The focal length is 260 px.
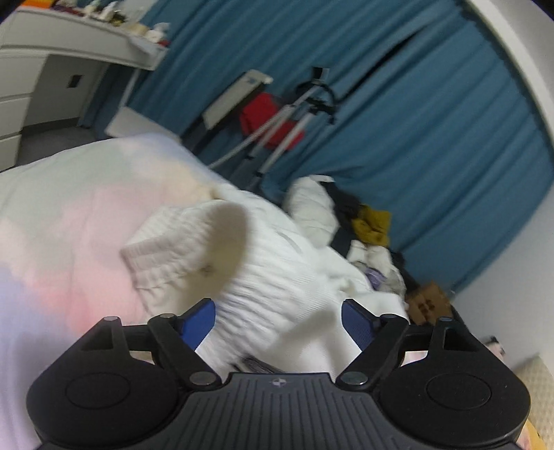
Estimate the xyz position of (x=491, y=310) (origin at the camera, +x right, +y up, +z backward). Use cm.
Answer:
(178.1, -57.0, -155.9)

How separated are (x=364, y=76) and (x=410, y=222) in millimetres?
1059

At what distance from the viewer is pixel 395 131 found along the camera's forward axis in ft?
4.640

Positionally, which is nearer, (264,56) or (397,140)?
(264,56)

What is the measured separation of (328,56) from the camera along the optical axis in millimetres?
1224

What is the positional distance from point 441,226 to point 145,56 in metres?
2.264

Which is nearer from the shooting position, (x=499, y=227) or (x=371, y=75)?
(x=371, y=75)

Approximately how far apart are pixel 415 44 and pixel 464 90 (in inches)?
18.52

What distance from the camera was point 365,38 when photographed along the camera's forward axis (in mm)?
1125

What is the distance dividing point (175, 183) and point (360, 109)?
1.361m

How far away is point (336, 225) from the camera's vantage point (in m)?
1.304

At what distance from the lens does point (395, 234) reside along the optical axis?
1764mm

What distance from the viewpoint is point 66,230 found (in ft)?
0.713

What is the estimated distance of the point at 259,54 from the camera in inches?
47.22

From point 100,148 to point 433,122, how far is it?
177.5 centimetres

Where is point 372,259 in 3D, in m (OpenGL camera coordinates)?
(0.482, -0.091, -1.267)

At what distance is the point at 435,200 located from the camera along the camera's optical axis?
1.622m

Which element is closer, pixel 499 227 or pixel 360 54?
pixel 360 54

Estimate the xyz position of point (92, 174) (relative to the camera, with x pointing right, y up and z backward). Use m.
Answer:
(-0.290, 0.105, -0.318)

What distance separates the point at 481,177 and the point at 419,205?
608 mm

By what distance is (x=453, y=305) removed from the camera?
1.960 meters
